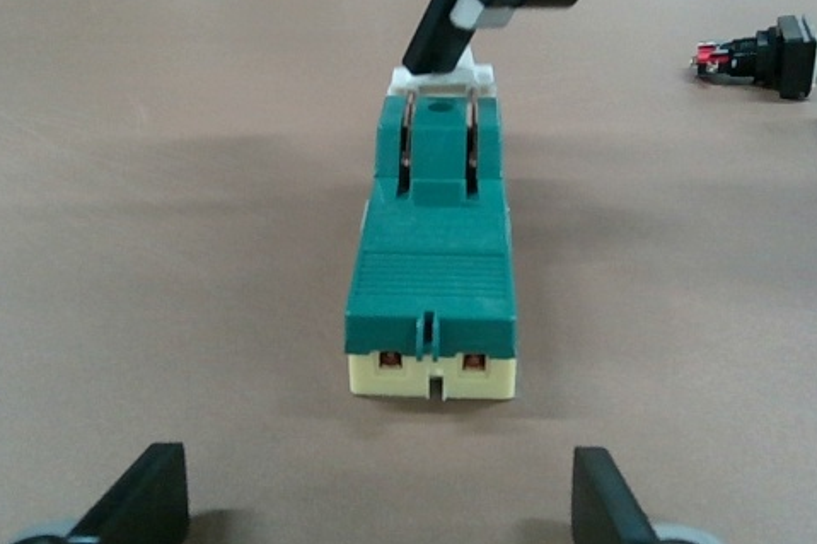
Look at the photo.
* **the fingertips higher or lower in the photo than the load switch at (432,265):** lower
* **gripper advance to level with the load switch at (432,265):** 18 mm
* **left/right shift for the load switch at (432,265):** right by 13 mm
